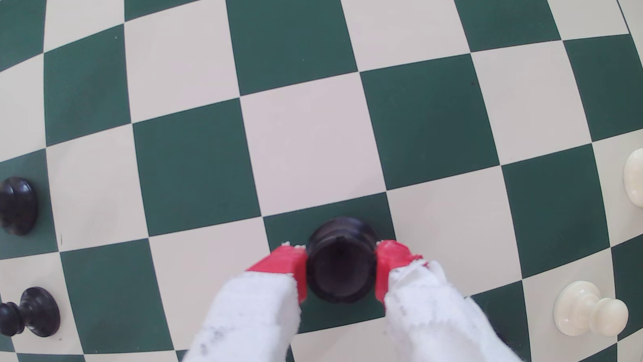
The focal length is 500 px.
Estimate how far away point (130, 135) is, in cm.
14.8
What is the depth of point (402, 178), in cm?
14.6
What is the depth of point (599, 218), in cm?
14.4
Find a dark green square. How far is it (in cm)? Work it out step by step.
Pixel: (291, 40)
Edge pixels: (232, 44), (345, 20)
Size in pixels = sqrt((345 - 232)^2 + (44 - 20)^2) = 116 px
Actual size: about 3.7 cm
Distance = focal length * actual size / size in pixels = 500 * 3.7 / 116 = 15.9 cm
